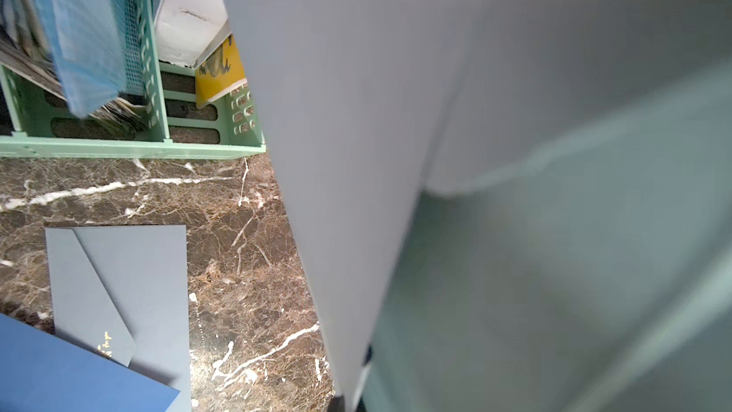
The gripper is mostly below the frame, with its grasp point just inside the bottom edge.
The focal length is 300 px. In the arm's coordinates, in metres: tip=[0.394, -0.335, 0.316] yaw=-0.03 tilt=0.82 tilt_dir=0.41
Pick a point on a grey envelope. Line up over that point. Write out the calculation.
Grey envelope: at (138, 277)
Where the gripper would land: (147, 262)
Error right in the picture ≈ -0.010 m
Error up in the picture ≈ -0.012 m
Picture right, in the arm's axes = (cos(yaw), sin(yaw)) = (cos(-0.03), sin(-0.03)) = (1.000, -0.030)
Picture up, in the arm's axes = (-sin(yaw), cos(yaw)) = (0.030, 1.000)
Move = error right × picture right + error up × picture up = -0.010 × (1.000, -0.030) + (-0.012) × (0.030, 1.000) = (-0.010, -0.012) m
Target = tip + move = (0.394, -0.335) + (-0.010, -0.012) = (0.384, -0.347) m
Length of the move = √((-0.010)² + (-0.012)²) = 0.016 m
Lined up to begin with (within 0.02 m)? 0.016 < 0.02, so yes
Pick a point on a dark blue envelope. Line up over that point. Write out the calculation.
Dark blue envelope: at (23, 382)
Where the gripper would land: (147, 262)
Error right in the picture ≈ -0.099 m
Error up in the picture ≈ -0.085 m
Picture right, in the arm's axes = (cos(yaw), sin(yaw)) = (cos(-0.03), sin(-0.03)) = (1.000, -0.030)
Picture up, in the arm's axes = (-sin(yaw), cos(yaw)) = (0.030, 1.000)
Move = error right × picture right + error up × picture up = -0.099 × (1.000, -0.030) + (-0.085) × (0.030, 1.000) = (-0.102, -0.082) m
Target = tip + move = (0.394, -0.335) + (-0.102, -0.082) = (0.292, -0.417) m
Length of the move = √((-0.102)² + (-0.082)²) = 0.131 m
Lined up to begin with (within 0.02 m)? 0.131 ≥ 0.02, so no
